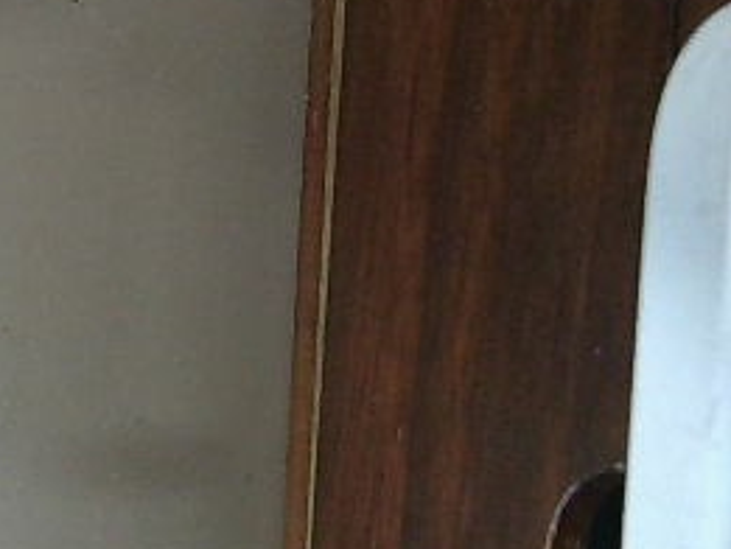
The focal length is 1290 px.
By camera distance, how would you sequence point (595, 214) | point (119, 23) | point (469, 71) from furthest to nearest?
point (119, 23)
point (469, 71)
point (595, 214)

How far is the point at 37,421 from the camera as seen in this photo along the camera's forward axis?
0.874 ft

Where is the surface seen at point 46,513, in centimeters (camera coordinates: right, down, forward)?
(-6.7, 5.0, 27.0)

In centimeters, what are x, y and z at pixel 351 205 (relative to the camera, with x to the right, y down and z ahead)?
(-0.3, -1.4, 26.9)

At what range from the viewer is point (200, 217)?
27.8 centimetres

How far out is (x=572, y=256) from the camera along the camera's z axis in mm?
209

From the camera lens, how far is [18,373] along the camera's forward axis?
0.263 meters

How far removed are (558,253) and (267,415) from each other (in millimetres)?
103

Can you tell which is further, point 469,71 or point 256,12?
point 256,12

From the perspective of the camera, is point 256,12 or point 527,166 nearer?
point 527,166

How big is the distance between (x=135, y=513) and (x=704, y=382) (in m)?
0.174

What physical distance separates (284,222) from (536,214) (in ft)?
0.280

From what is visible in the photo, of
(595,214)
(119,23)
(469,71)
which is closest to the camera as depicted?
(595,214)

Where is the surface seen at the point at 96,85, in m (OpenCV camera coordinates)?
(-0.055, -0.039, 0.263)

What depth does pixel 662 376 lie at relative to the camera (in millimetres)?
137

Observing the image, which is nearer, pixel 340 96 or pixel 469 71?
pixel 469 71

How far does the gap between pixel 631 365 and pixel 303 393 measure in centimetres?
10.4

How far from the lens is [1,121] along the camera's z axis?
25.5 cm

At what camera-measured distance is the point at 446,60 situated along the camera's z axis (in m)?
0.239

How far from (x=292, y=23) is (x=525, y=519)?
123 mm

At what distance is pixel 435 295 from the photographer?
24.3 centimetres

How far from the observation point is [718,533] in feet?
0.434

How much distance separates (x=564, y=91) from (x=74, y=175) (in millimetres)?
107
